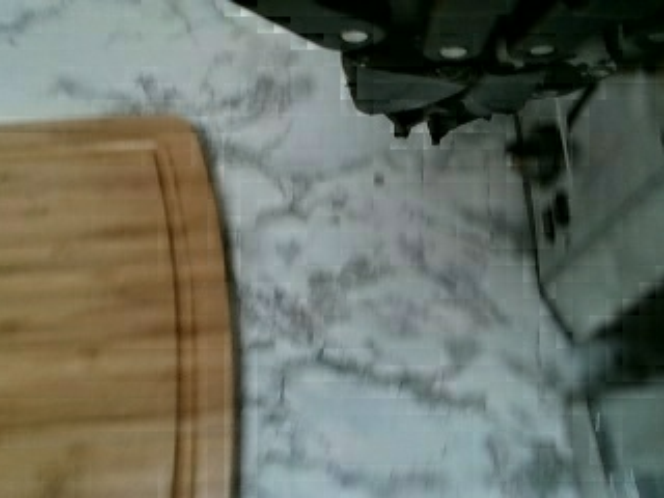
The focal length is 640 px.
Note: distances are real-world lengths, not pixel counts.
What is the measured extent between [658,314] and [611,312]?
0.278ft

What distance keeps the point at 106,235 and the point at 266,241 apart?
8.2 centimetres

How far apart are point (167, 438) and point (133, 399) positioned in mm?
24

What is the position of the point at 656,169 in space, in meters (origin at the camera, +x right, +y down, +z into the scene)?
(0.106, -0.026, 0.214)

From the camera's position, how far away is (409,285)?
0.338m

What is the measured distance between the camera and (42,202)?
0.328 meters

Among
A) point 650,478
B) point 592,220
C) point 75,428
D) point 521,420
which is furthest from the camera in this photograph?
point 521,420

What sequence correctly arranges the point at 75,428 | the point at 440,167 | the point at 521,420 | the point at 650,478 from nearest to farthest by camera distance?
the point at 650,478
the point at 75,428
the point at 521,420
the point at 440,167

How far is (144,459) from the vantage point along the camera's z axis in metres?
0.286

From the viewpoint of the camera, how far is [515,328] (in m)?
0.331

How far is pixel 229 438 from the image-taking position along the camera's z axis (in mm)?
292

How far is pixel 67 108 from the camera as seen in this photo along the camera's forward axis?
0.369 metres

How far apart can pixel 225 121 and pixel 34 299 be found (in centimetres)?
14.3

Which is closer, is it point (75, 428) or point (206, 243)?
point (75, 428)

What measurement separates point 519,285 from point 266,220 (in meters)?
0.138

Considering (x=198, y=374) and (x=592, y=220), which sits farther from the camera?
(x=198, y=374)

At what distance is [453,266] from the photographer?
0.342 meters

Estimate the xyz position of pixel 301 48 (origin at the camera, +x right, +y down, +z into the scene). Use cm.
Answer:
(-1.8, -12.2, 38.8)

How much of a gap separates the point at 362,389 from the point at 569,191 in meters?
0.134

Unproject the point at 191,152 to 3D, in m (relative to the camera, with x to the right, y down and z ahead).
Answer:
(-0.075, -0.052, 0.341)

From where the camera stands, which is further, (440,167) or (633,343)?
(440,167)

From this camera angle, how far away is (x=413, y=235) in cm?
34.8

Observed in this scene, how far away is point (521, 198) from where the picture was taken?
35.7 cm
